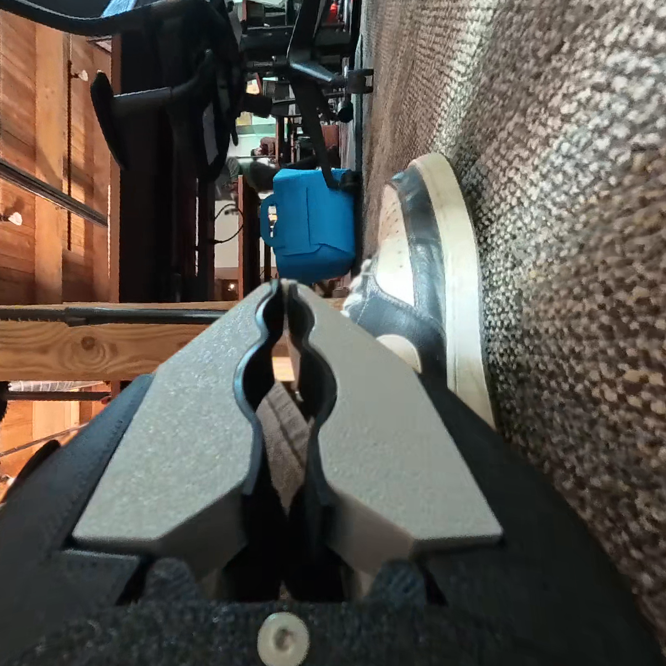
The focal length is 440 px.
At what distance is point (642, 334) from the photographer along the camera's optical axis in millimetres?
144

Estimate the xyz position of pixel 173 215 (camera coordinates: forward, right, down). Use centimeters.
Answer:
(161.7, -61.2, -44.2)

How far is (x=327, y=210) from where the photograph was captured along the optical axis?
143.5cm

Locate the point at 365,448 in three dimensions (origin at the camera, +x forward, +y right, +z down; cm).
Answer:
(7.9, 0.5, 2.0)

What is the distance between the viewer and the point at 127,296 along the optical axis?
133.7cm

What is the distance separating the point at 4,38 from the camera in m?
4.371

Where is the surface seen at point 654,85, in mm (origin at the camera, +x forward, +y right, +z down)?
(138, 91, -71)

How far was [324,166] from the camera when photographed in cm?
139.0

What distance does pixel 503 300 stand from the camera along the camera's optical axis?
0.255 meters

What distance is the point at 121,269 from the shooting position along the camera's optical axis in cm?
129.3

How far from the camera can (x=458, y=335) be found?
268 mm

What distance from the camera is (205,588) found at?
0.071 m
